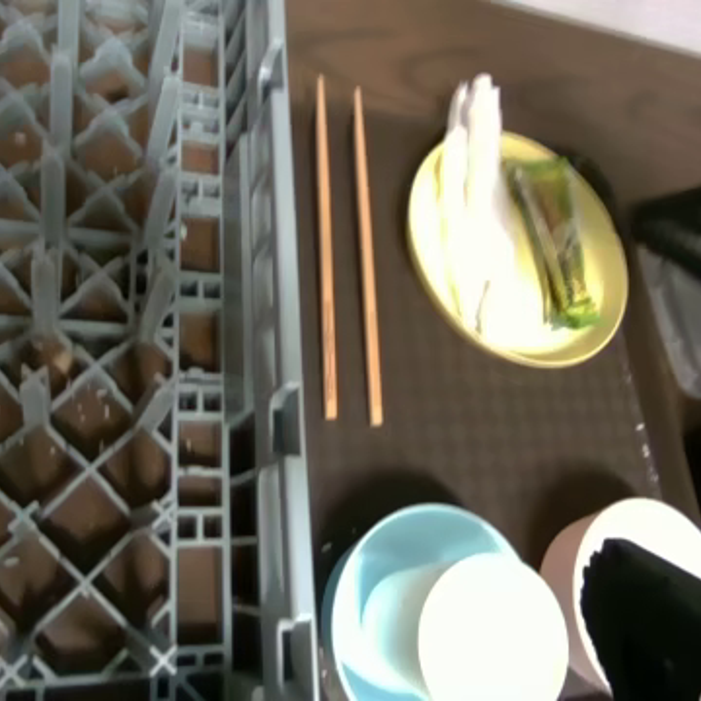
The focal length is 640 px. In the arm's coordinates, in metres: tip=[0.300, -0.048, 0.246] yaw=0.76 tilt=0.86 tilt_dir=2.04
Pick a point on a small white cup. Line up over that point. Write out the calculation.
Small white cup: pixel (489, 627)
Going straight down, the gripper lands at: (111, 581)
Gap right in the image ≈ 0.162 m
Gap up in the image ≈ -0.019 m
Image right, in the arm's axes = (cos(yaw), sin(yaw)) = (cos(0.76), sin(0.76)) = (0.725, 0.689)
Image up, in the arm's axes = (-sin(yaw), cos(yaw)) = (-0.689, 0.725)
Move = gap right * image right + gap up * image up = 0.162 * (0.725, 0.689) + (-0.019) * (-0.689, 0.725) = (0.131, 0.098) m
New position = tip + move = (0.300, -0.048) + (0.131, 0.098) = (0.431, 0.050) m
Length of the move = sqrt(0.131^2 + 0.098^2) = 0.164 m
Already lined up (within 0.02 m)? 0.164 >= 0.02, so no
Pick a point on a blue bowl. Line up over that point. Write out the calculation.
Blue bowl: pixel (370, 565)
Going straight down, the gripper lands at: (111, 581)
Gap right in the image ≈ 0.126 m
Gap up in the image ≈ 0.010 m
Image right, in the arm's axes = (cos(yaw), sin(yaw)) = (cos(0.76), sin(0.76)) = (0.725, 0.689)
Image up, in the arm's axes = (-sin(yaw), cos(yaw)) = (-0.689, 0.725)
Move = gap right * image right + gap up * image up = 0.126 * (0.725, 0.689) + 0.010 * (-0.689, 0.725) = (0.084, 0.094) m
New position = tip + move = (0.300, -0.048) + (0.084, 0.094) = (0.384, 0.046) m
Length of the move = sqrt(0.084^2 + 0.094^2) = 0.126 m
Already lined up (within 0.02 m)? 0.126 >= 0.02, so no
